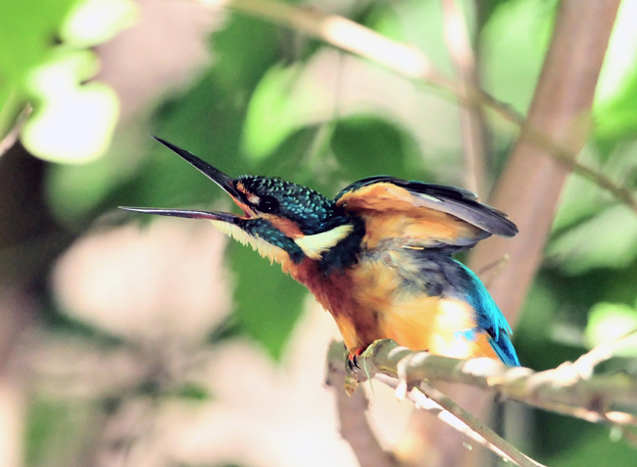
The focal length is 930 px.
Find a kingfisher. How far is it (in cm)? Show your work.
Location: (375, 257)
Opposite edges: (158, 139), (511, 331)
Size in the image = √((511 − 158)² + (331 − 139)²) = 402 px
Physical size ≈ 14.5 cm
Depth = focal length × physical size ÷ size in the image = 930 × 14.5 ÷ 402 = 33.5 cm
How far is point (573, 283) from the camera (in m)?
0.486
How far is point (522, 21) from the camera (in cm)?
48.1
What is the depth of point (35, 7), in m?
0.293
